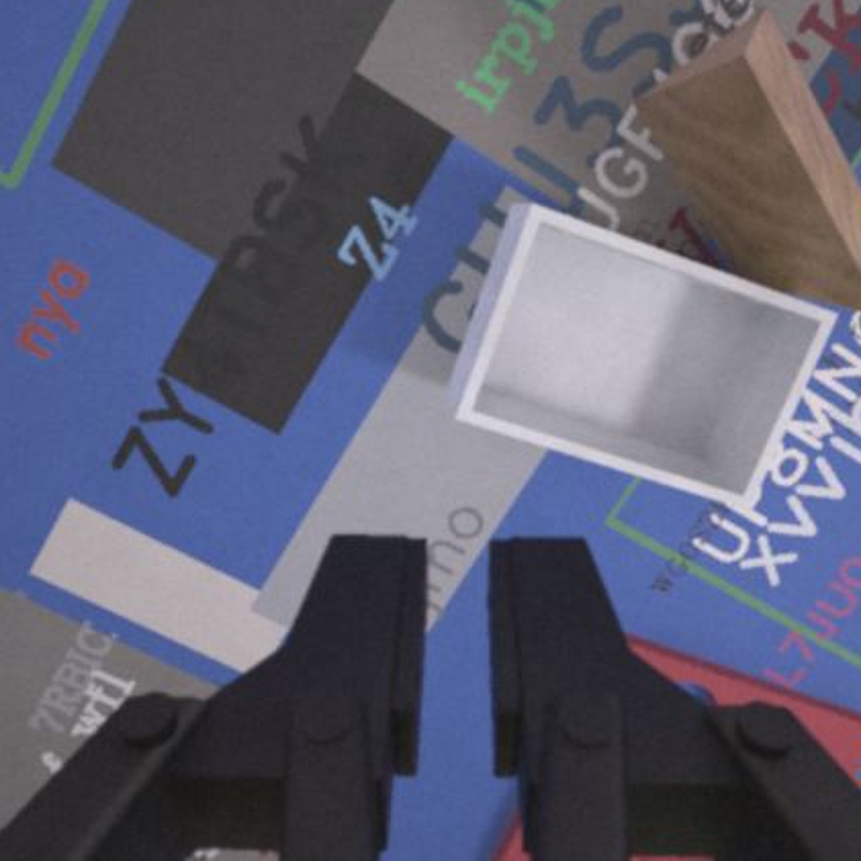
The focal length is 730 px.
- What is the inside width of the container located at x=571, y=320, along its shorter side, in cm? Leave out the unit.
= 6.1
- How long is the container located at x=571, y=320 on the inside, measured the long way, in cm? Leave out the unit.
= 9.5
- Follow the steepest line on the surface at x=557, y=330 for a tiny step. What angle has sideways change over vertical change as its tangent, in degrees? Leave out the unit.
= 90
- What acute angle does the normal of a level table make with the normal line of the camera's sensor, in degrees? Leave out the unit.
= 18
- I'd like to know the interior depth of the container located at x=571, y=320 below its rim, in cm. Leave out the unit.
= 3.5
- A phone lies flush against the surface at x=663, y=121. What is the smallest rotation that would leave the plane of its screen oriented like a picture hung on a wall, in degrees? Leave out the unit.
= 0
